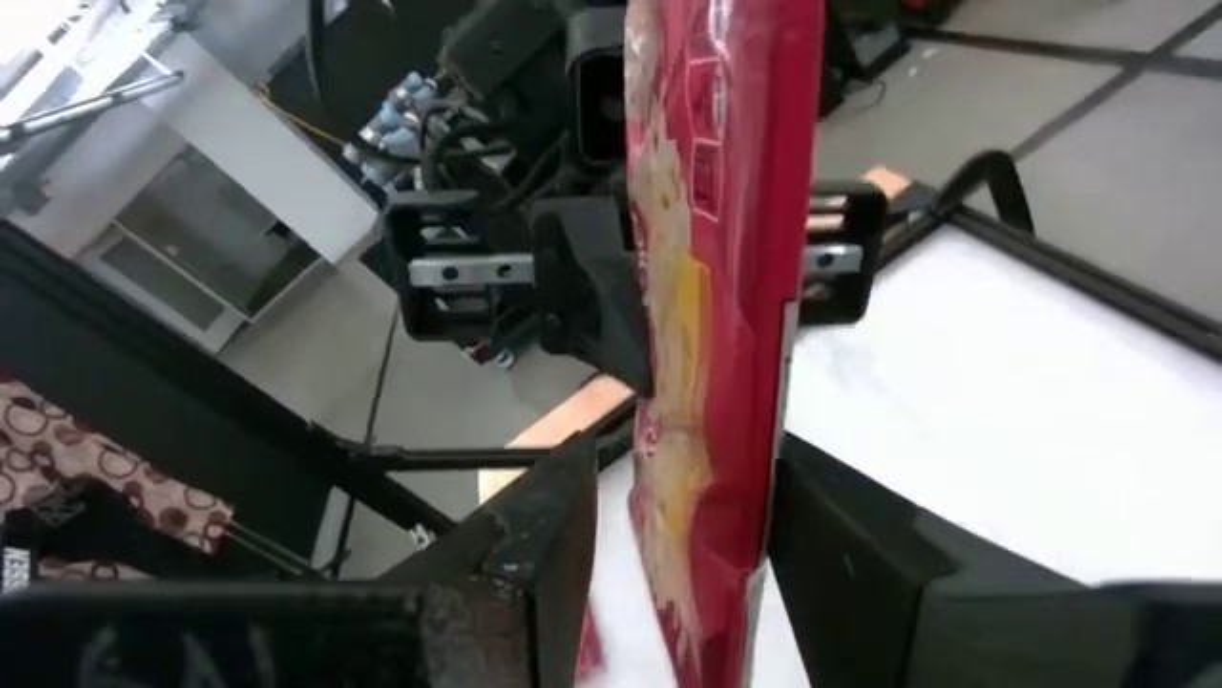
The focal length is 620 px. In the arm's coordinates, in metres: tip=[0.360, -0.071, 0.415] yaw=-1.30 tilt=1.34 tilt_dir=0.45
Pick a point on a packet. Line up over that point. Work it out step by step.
Packet: pixel (716, 287)
Spot straight below the gripper: (677, 458)
Offset right in the image ≈ 0.023 m
Offset up in the image ≈ 0.002 m
Image right, in the arm's axes = (cos(yaw), sin(yaw)) = (cos(-1.30), sin(-1.30)) = (0.267, -0.964)
Image up, in the arm's axes = (-sin(yaw), cos(yaw)) = (0.964, 0.267)
Move = offset right · image right + offset up · image up = 0.023 · (0.267, -0.964) + 0.002 · (0.964, 0.267) = (0.008, -0.022) m
Goal = tip + move = (0.360, -0.071) + (0.008, -0.022) = (0.368, -0.093) m
Distance to move = √(0.008² + (-0.022)²) = 0.023 m
Lined up to begin with (within 0.02 m)? 0.023 ≥ 0.02, so no
